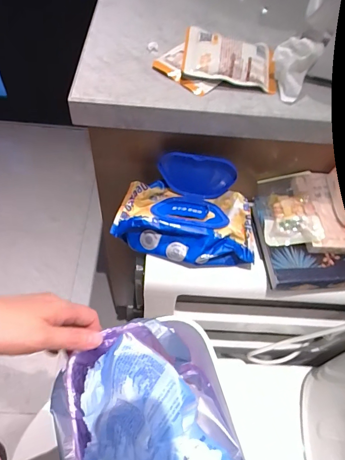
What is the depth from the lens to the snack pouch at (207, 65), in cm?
43.6
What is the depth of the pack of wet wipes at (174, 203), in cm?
46.5
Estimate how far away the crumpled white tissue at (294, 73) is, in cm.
42.2
